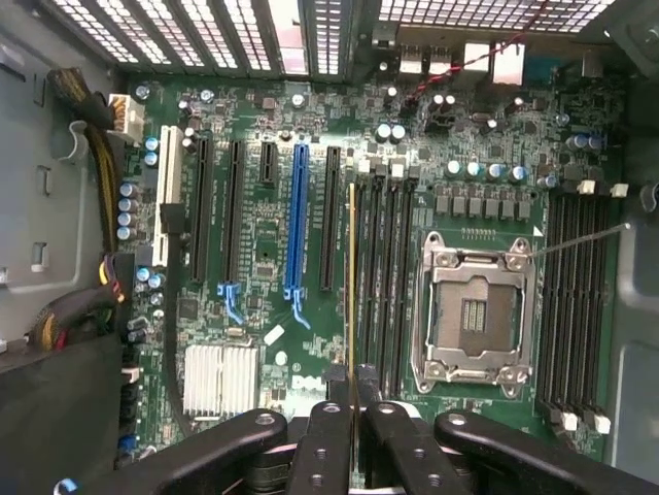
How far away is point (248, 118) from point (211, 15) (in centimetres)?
7.3

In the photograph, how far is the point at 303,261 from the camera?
25.8cm

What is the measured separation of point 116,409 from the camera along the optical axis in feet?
0.763

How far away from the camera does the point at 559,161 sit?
258 mm

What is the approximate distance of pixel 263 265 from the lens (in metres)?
0.259

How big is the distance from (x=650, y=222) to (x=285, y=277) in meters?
0.223

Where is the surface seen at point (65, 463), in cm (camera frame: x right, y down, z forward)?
(-12.2, 9.8, 18.6)

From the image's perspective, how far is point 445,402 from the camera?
25.9 cm

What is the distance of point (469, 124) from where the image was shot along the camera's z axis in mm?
259

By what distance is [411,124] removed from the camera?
0.259 metres

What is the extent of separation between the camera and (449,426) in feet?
0.326

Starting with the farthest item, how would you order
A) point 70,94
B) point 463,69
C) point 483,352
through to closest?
point 483,352 → point 463,69 → point 70,94

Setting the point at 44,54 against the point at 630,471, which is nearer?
the point at 44,54

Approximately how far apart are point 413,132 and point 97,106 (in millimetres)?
180

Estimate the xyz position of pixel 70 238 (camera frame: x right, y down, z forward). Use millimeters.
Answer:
(-144, -8, 224)

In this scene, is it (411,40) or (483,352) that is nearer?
(411,40)

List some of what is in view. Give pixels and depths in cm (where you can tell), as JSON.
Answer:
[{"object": "green motherboard", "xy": [258, 259], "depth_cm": 25.9}, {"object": "ram", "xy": [352, 279]}, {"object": "open processor socket", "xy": [477, 308], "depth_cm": 25.6}]

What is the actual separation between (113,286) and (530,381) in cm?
25.6
